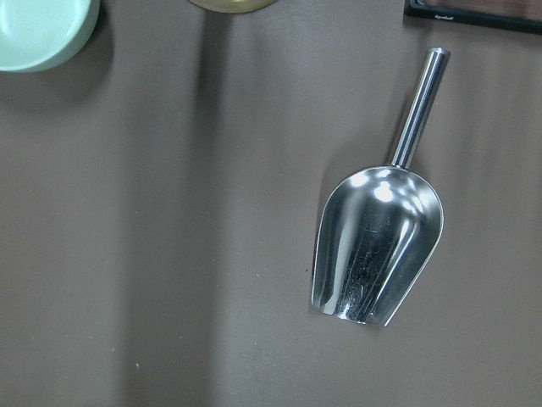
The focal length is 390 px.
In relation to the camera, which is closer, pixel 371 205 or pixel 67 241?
pixel 371 205

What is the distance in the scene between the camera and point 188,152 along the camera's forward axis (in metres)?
0.358

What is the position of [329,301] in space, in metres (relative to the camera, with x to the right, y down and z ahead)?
(0.052, 0.089, 0.353)

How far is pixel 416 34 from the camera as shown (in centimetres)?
35.0

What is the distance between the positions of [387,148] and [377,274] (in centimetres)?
11.3

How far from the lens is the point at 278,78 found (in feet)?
1.161

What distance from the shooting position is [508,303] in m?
0.363

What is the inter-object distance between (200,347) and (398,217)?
217 millimetres

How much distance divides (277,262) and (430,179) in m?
0.160

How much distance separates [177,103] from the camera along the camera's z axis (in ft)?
1.169

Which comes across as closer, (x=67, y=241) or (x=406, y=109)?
(x=406, y=109)

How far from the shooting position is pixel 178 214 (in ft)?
1.187

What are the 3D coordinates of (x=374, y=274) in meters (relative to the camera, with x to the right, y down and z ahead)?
(0.090, 0.063, 0.343)

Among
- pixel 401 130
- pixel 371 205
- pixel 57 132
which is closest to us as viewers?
pixel 401 130

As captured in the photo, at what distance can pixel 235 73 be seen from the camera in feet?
1.162

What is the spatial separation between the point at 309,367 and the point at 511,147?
0.275m

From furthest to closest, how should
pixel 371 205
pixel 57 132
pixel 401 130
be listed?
pixel 57 132 > pixel 371 205 > pixel 401 130

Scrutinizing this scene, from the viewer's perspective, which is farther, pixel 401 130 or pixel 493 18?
pixel 493 18

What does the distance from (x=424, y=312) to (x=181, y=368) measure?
0.234 m

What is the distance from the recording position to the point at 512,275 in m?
0.361

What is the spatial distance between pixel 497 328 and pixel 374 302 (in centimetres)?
12.5

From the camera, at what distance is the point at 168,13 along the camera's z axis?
0.352 m

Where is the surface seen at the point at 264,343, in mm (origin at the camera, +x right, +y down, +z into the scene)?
(-7, 133, 368)
